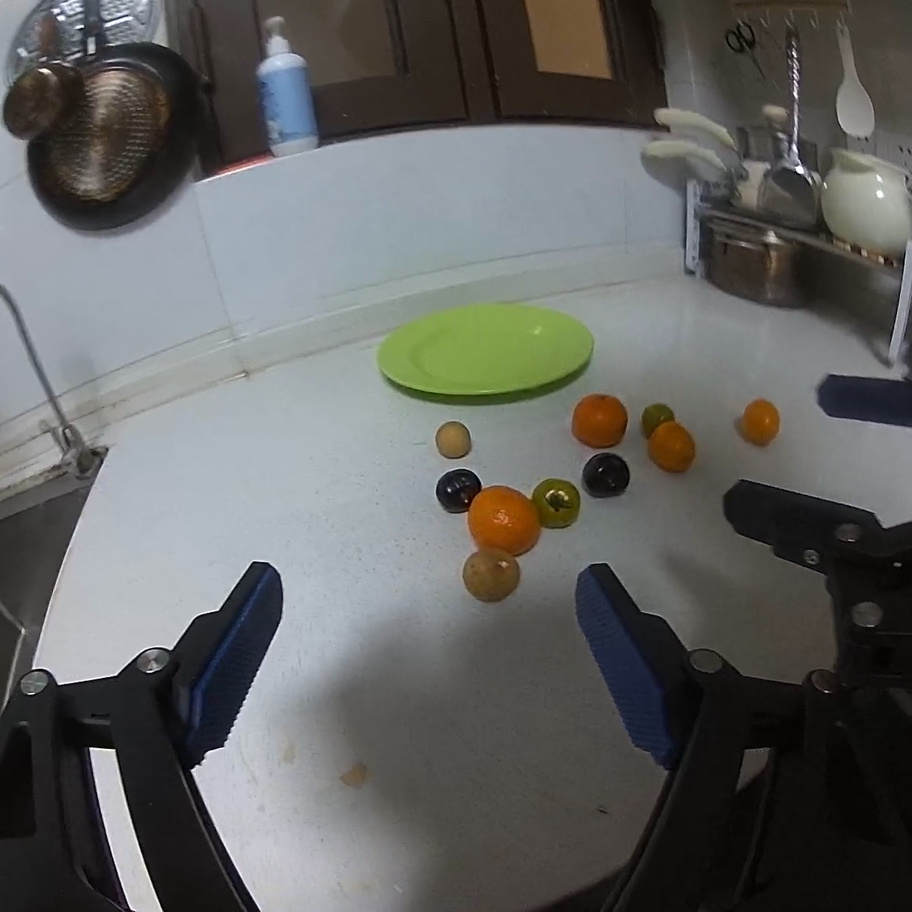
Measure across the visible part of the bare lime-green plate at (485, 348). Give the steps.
Real size: about 21.5 cm
Edges: (376, 355), (593, 348)
Size in the image = sqrt((593 - 376)^2 + (355 - 348)^2) = 217 px
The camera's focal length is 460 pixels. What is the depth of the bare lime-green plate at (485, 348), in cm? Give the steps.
Distance = focal length * real size / size in the image = 460 * 21.5 / 217 = 45.6 cm
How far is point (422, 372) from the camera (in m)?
0.43
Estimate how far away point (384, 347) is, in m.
0.47
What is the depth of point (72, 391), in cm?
46.1
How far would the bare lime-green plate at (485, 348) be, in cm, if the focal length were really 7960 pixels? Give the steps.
Distance = focal length * real size / size in the image = 7960 * 21.5 / 217 = 788.7 cm
